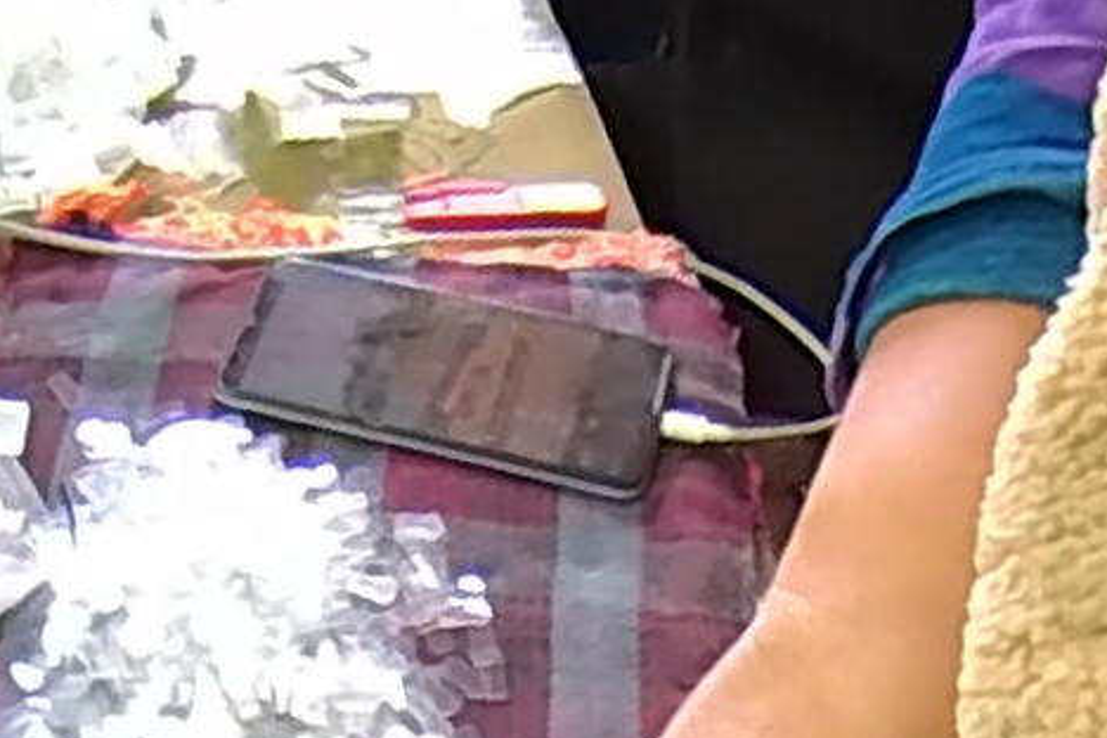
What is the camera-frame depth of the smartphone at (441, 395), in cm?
64.7
